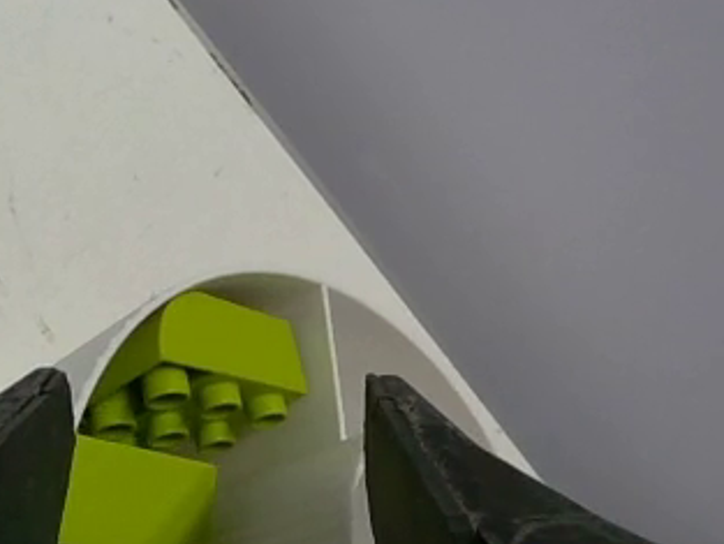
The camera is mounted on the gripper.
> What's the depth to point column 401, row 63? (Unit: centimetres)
I'd estimate 42.9 cm.
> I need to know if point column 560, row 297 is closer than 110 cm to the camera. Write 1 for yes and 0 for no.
1
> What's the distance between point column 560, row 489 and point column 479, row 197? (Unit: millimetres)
That's roughly 181 mm.
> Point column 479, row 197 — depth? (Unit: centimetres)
Its depth is about 45.1 cm.
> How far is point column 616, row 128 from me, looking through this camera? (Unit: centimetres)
Estimated at 41.7 cm.
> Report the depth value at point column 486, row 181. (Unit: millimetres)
Looks like 446 mm.
